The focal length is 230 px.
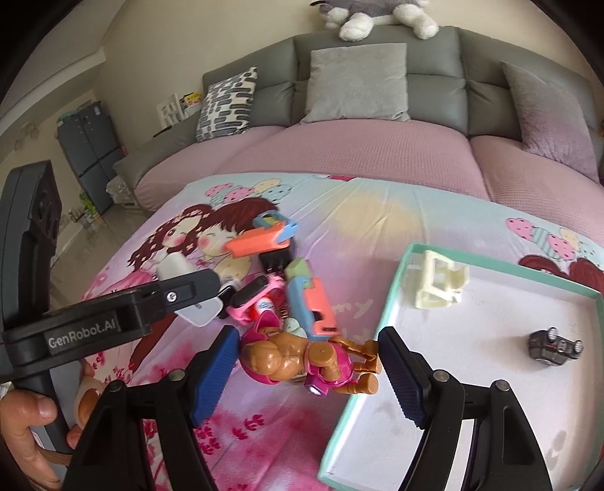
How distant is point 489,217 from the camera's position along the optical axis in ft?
0.858

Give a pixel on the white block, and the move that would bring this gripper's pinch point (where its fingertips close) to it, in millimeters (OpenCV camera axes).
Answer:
(200, 315), offset (-76, -2, 22)

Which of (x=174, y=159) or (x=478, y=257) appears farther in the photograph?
(x=174, y=159)

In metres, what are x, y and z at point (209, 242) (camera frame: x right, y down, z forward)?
(-0.156, -0.040, 0.352)

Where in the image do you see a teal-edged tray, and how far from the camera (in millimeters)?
(393, 287), 196 millimeters

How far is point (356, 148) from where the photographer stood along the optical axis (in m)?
0.506

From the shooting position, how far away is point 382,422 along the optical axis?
0.145m

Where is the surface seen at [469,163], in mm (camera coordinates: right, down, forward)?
(393, -247, 415)

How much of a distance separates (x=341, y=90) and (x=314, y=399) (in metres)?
0.891

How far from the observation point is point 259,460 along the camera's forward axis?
0.459 feet

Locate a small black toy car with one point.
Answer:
(555, 348)

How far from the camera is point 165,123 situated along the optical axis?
1.490 meters

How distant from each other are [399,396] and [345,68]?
0.959 meters

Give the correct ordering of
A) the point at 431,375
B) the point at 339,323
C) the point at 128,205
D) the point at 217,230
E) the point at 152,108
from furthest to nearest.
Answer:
1. the point at 128,205
2. the point at 152,108
3. the point at 217,230
4. the point at 339,323
5. the point at 431,375

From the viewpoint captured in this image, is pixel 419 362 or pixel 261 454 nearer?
pixel 419 362

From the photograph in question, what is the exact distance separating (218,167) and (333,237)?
0.602 metres

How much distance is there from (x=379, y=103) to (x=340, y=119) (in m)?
0.158

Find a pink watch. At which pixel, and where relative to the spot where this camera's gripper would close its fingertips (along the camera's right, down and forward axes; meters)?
(257, 295), offset (-0.046, -0.010, 0.082)

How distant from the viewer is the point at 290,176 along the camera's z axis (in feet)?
1.484

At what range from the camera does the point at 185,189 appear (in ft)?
1.857

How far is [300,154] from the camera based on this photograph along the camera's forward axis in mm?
549
